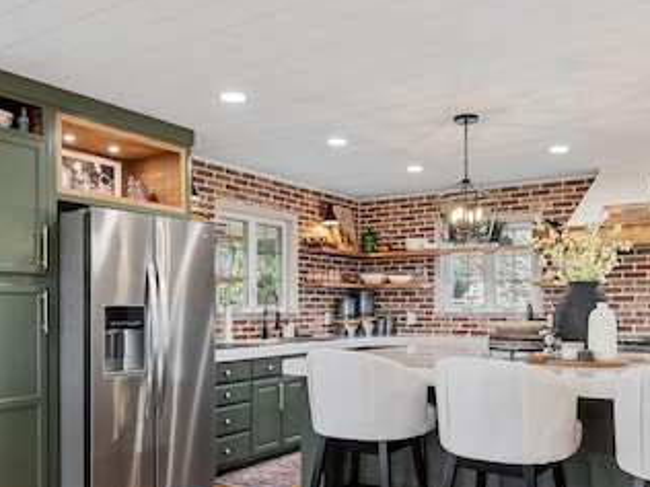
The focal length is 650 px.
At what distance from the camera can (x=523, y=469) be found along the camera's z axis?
2.35 meters

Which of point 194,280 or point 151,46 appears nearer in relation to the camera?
point 151,46

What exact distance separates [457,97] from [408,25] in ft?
3.26

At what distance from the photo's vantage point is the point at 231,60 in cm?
325

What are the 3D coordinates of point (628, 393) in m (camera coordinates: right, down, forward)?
(1.05, 0.52, 2.17)

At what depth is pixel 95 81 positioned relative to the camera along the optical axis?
142 inches

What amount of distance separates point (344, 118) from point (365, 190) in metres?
2.51

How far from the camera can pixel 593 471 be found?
2.69 m

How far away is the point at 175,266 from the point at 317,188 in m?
2.80

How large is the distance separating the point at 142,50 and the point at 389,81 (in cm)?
122

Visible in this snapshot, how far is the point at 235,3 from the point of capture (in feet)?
8.64

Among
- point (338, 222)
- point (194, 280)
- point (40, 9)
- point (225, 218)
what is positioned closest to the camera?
point (40, 9)

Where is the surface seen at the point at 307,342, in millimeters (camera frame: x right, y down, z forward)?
(-145, 862, 5602)

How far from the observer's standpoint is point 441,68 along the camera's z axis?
3.28 meters

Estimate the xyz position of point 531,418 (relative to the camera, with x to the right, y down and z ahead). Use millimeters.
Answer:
(770, 651, 2344)

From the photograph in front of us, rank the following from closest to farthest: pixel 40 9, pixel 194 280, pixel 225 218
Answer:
1. pixel 40 9
2. pixel 194 280
3. pixel 225 218

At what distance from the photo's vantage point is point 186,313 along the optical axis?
3979mm

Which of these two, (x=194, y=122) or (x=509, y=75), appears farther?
(x=194, y=122)

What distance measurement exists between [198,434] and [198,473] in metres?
0.24

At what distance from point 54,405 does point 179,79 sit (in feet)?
6.19

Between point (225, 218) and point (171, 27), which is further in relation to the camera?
point (225, 218)

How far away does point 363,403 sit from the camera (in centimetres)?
277

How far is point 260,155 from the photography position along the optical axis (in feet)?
17.1
